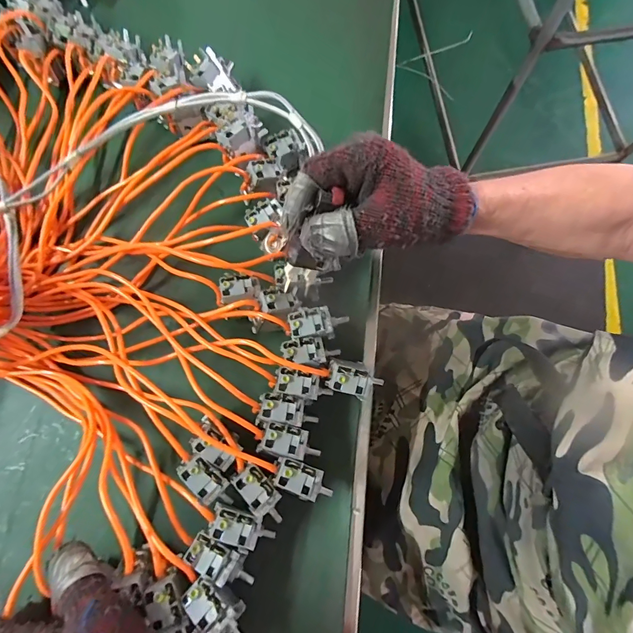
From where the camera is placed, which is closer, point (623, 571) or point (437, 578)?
point (623, 571)

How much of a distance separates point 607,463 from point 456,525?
183 millimetres

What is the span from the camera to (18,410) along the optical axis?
359mm

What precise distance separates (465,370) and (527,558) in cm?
18.6

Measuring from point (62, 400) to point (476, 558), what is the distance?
434 millimetres

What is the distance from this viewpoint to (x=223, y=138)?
36.1 centimetres

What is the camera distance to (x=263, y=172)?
0.364 meters

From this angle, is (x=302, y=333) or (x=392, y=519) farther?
(x=392, y=519)

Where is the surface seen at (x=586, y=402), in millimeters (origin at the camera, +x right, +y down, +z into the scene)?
(192, 61, 261)

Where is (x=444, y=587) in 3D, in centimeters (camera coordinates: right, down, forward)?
(12.9, 27.3, 37.1)

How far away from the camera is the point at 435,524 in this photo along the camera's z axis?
1.211 feet

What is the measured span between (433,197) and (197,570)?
336mm

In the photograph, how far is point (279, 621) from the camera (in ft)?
1.028

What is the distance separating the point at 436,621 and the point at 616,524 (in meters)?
0.288

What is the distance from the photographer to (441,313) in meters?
0.501

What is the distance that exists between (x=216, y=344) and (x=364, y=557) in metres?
0.292

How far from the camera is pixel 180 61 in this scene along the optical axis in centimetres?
40.0

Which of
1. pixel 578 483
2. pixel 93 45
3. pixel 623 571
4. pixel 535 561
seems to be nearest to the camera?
pixel 623 571

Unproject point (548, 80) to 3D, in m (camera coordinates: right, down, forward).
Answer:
(0.796, -0.809, 1.260)

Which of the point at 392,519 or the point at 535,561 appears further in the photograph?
the point at 392,519

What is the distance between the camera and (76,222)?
1.297 feet

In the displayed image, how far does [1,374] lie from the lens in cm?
34.6

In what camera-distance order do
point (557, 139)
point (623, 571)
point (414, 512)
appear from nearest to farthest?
1. point (623, 571)
2. point (414, 512)
3. point (557, 139)
